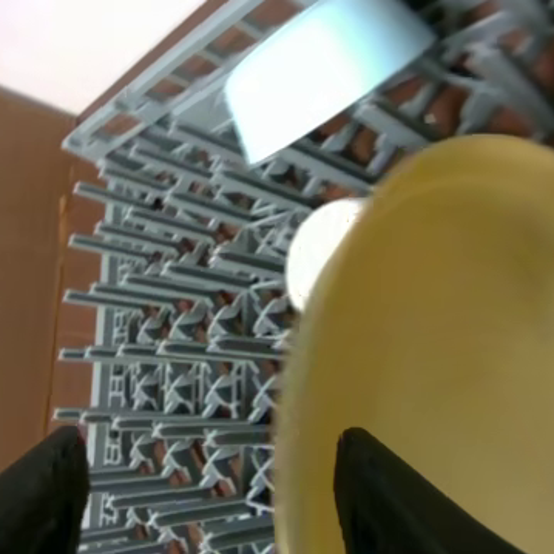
How far must you still advance to be level with the yellow plate located at (494,346)?
Answer:
The forward offset of the yellow plate located at (494,346) from the gripper's fingertips along the approach axis is 64 mm.
Looking at the gripper, is the yellow plate located at (494,346) off to its left or its right?
Answer:
To reach the yellow plate located at (494,346), the hand has to go right.
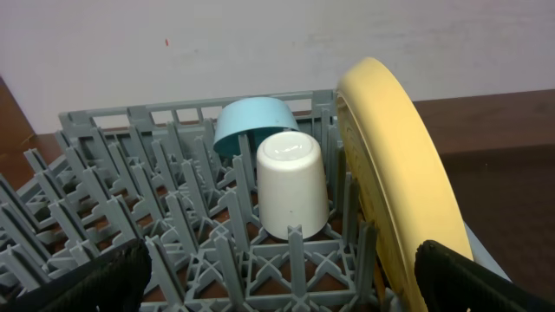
How far must you still advance to be level with the yellow plate located at (408,198)?
Answer:
The forward offset of the yellow plate located at (408,198) from the gripper's fingertips along the approach axis is 28 mm.
Looking at the gripper, is the yellow plate located at (408,198) off to its left or its right?
Answer:
To reach the yellow plate located at (408,198), the hand has to go right.
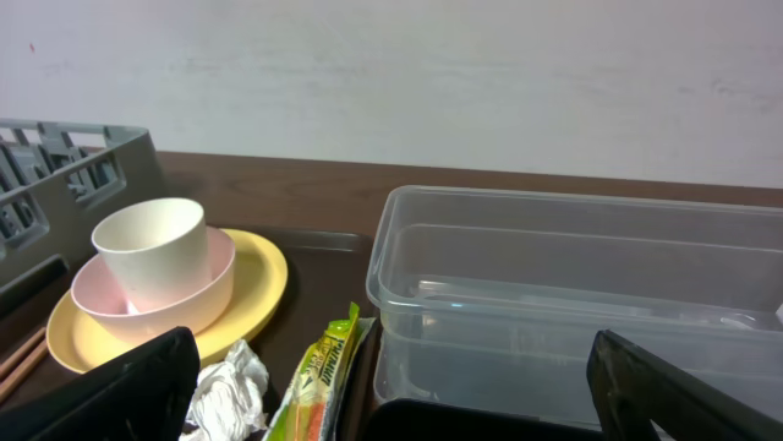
How far must you still advance to be level with the plate located at (82,347)?
Answer:
The forward offset of the plate located at (82,347) from the gripper's fingertips along the approach axis is 159 mm.
Looking at the gripper, is the plate located at (82,347) off to its left or its right?
Answer:
To reach the plate located at (82,347), the hand has to go left.
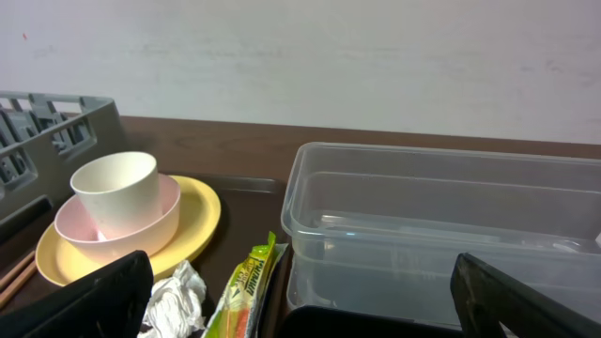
How far must you still advance to be level with the cup located at (130,201)?
Answer:
The forward offset of the cup located at (130,201) from the gripper's fingertips along the approach axis is 167 mm.
Looking at the gripper, is the pink bowl located at (73,223) off to its left or its right?
Answer:
To reach the pink bowl located at (73,223), the hand has to go left.
